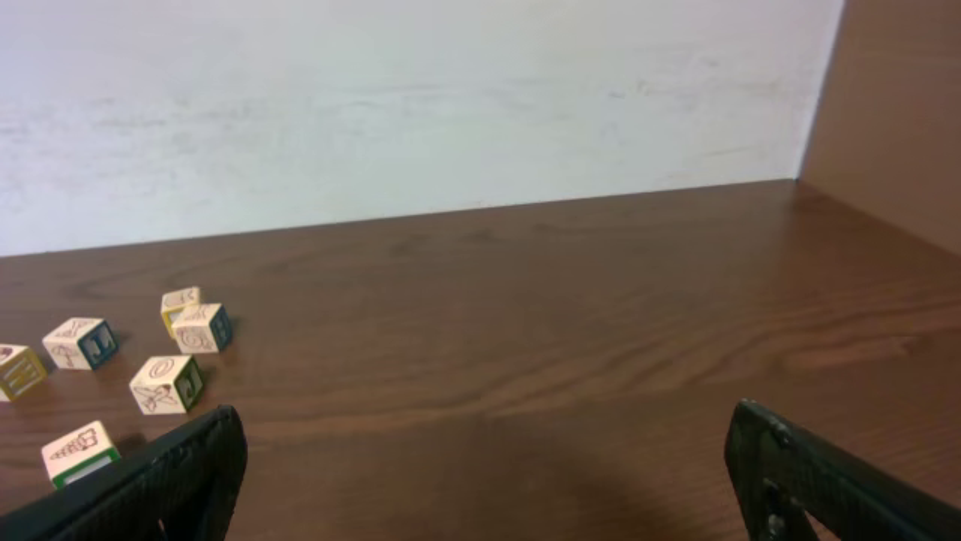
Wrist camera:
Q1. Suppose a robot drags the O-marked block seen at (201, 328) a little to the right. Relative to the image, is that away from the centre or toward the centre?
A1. Toward the centre.

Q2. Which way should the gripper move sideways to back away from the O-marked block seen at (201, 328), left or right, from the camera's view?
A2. Right.

